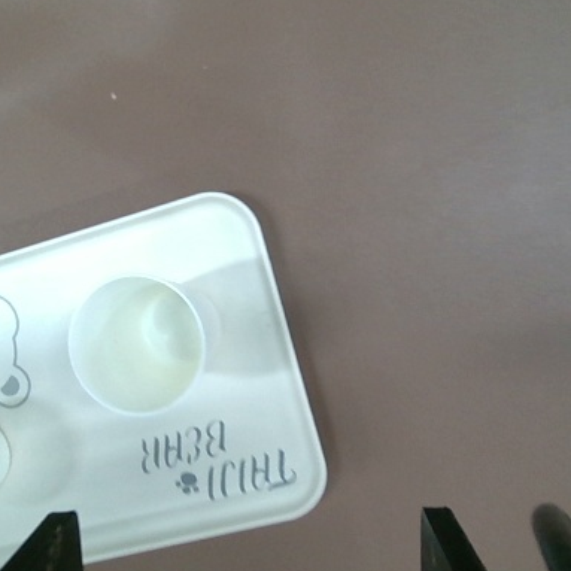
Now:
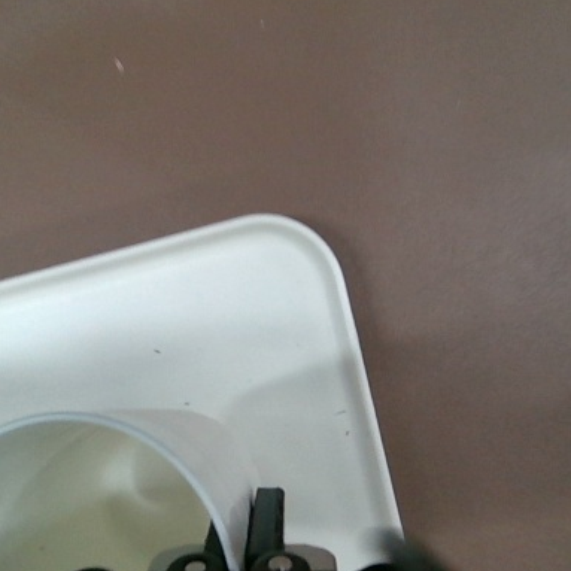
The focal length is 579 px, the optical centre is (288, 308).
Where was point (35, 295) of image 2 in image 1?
[68, 249]
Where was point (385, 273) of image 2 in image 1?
[288, 225]
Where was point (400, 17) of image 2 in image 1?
[291, 61]
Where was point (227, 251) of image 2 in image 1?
[189, 215]
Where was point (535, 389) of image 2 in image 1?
[381, 293]
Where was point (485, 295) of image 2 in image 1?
[349, 237]
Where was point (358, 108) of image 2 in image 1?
[267, 121]
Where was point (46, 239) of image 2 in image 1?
[73, 212]
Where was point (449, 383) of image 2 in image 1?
[329, 292]
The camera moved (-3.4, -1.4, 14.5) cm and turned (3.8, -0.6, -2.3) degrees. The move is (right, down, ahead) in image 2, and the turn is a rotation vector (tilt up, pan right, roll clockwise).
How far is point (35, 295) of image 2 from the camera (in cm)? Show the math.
In image 1: (68, 249)
Lens distortion: small
With the camera's turn undone = (68, 249) rotated by (-3.8, 0.6, 2.3) degrees = (78, 279)
Disparity in x = 78 − 35 = 43 px
Pixels from centre = 78 − 288 = -210 px
Depth = (focal length × move right − pixels from centre × move ahead) ÷ disparity = (579 × (-3.4) − (-210) × 14.5) ÷ 43 = (-1968.6 − (-3045)) ÷ 43 = 1076.4 ÷ 43 = 25.0 cm
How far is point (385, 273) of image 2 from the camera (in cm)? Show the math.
In image 1: (288, 225)
Lens distortion: small
With the camera's turn undone = (288, 225) rotated by (-3.8, 0.6, 2.3) degrees = (297, 264)
Disparity in x = 297 − 385 = -88 px
Pixels from centre = 297 − 288 = 9 px
Depth = (focal length × move right − pixels from centre × move ahead) ÷ disparity = (579 × (-3.4) − 9 × 14.5) ÷ (-88) = (-1968.6 − 130.5) ÷ (-88) = -2099.1 ÷ (-88) = 23.9 cm
